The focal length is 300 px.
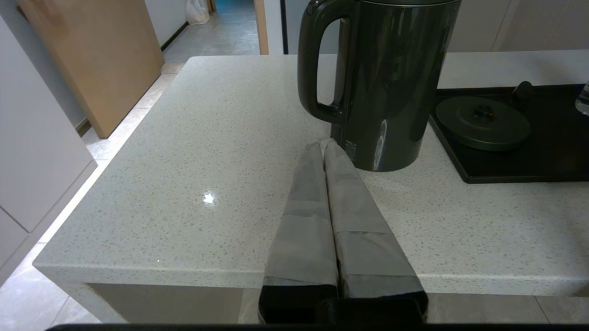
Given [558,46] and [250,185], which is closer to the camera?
[250,185]

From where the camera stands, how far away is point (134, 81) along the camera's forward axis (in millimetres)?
2652

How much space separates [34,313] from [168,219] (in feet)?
4.735

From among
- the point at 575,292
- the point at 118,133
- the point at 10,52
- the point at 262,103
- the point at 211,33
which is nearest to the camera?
the point at 575,292

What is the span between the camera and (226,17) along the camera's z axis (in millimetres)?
4517

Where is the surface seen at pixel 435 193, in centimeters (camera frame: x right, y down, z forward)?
(19.4, 3.9, 41.8)

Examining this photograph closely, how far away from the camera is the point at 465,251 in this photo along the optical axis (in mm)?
346

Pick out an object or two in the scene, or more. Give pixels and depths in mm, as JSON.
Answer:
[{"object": "tall black kettle", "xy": [392, 81], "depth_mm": 362}]

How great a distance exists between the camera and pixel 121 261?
0.356 meters

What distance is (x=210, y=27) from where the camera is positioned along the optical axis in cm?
425.3

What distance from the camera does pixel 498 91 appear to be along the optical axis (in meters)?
0.599

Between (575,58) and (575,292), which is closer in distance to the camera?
(575,292)

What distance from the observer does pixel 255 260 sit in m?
0.349

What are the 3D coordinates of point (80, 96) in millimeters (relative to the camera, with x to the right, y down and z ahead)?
(-1416, -458, 2004)

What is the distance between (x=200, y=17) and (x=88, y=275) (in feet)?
15.730

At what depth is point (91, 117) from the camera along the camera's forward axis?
6.970ft

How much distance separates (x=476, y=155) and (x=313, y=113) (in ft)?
0.877

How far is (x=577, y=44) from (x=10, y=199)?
2742mm
